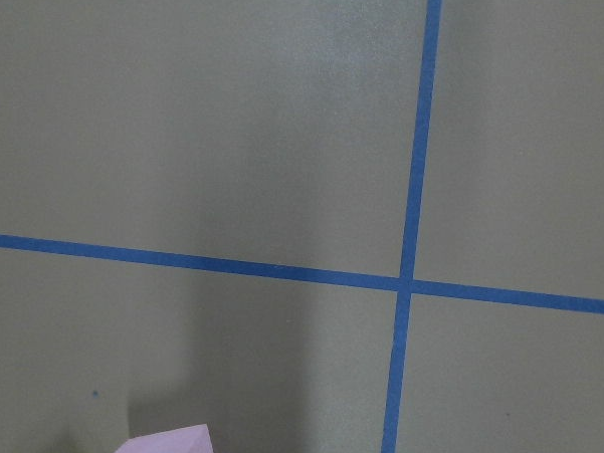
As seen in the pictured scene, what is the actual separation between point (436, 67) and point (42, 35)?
32.2cm

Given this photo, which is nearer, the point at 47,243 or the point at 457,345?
the point at 457,345

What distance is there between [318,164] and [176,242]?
0.13 meters

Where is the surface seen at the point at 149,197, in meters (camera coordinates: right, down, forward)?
(-0.123, -0.024, 0.374)

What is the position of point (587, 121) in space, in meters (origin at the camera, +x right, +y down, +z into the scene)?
(0.214, -0.079, 0.346)

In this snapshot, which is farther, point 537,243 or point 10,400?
point 10,400

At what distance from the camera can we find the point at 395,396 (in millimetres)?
355

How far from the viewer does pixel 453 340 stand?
13.86 inches

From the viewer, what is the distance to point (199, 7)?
37.3 cm

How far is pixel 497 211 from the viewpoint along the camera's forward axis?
0.35 meters

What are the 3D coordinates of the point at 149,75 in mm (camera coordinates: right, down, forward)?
(-124, -122, 375)

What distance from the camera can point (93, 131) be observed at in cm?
37.9

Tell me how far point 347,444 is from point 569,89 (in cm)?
31.8

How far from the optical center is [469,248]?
1.156 feet

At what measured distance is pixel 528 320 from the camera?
34.8 cm

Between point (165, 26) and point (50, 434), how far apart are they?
0.34 m

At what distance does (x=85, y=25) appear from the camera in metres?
0.38

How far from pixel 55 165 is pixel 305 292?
0.753ft

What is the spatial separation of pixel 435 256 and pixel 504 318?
6.9cm

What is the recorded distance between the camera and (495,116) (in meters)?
0.35

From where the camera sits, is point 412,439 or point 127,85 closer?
point 412,439
